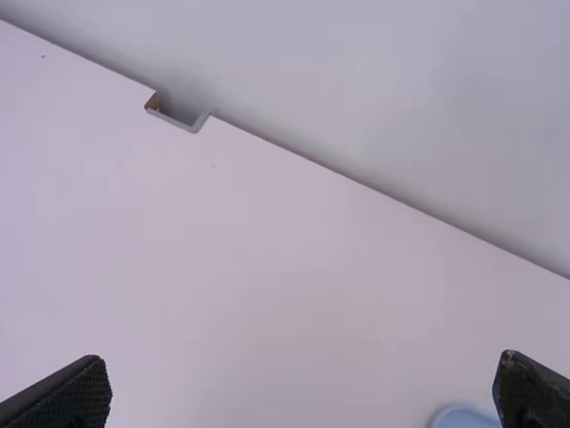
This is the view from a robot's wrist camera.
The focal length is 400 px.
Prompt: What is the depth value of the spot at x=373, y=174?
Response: 45.4 cm

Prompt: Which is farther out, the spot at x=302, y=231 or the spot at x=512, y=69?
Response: The spot at x=302, y=231

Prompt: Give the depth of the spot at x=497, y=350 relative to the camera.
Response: 38.3 cm

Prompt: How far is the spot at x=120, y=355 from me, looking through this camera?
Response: 32.5 cm

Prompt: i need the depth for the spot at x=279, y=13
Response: 34.5 cm

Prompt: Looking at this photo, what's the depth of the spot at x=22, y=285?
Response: 33.7 cm

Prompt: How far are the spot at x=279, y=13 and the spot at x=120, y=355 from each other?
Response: 31.4 cm

